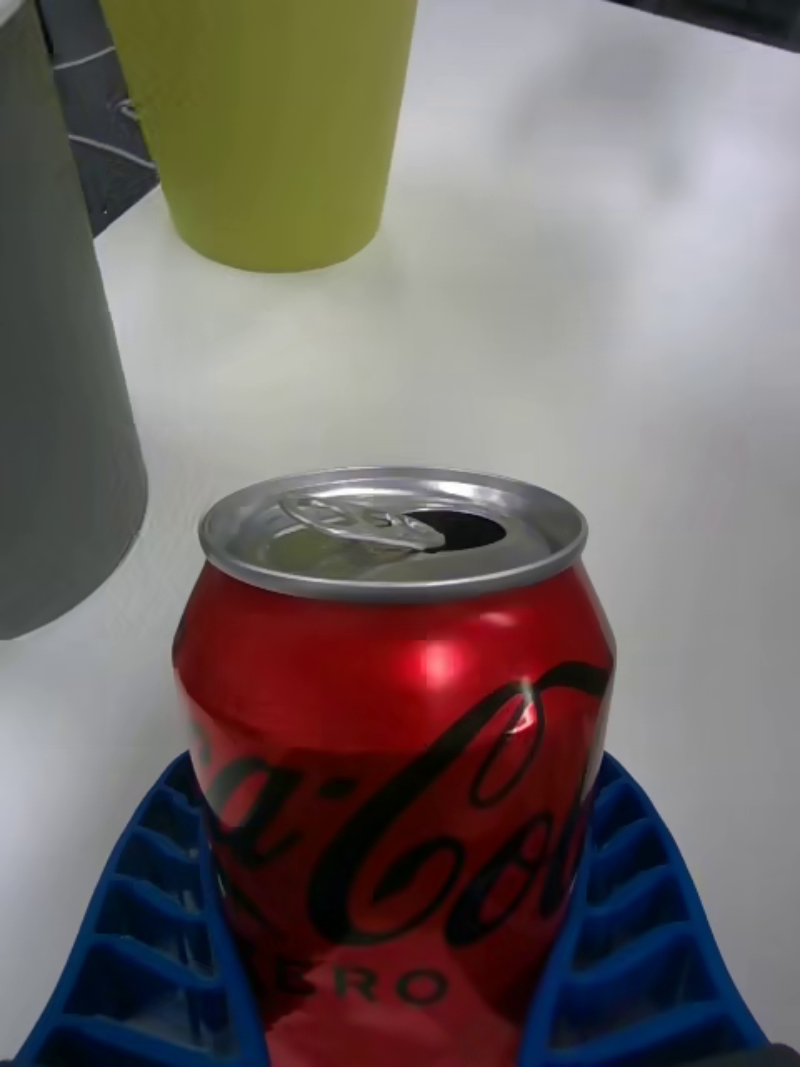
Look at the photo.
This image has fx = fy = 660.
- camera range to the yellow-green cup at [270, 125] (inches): 14
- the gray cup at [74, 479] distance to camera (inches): 10
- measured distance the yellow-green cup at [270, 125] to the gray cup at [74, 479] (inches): 9
